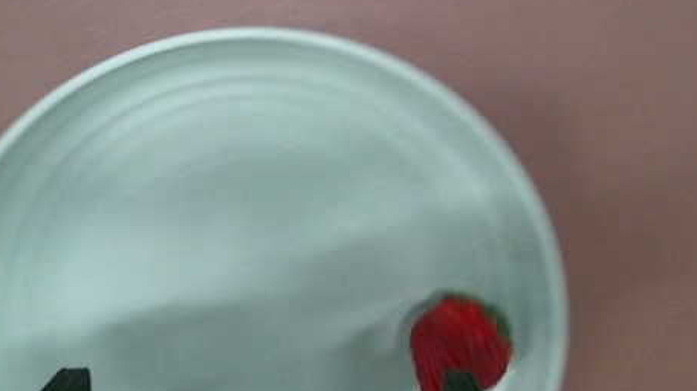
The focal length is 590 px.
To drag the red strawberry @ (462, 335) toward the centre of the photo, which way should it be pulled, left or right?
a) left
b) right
a)
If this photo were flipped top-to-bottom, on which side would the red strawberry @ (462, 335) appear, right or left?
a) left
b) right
b)
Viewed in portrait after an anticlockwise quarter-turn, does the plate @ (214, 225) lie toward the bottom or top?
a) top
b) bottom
b)
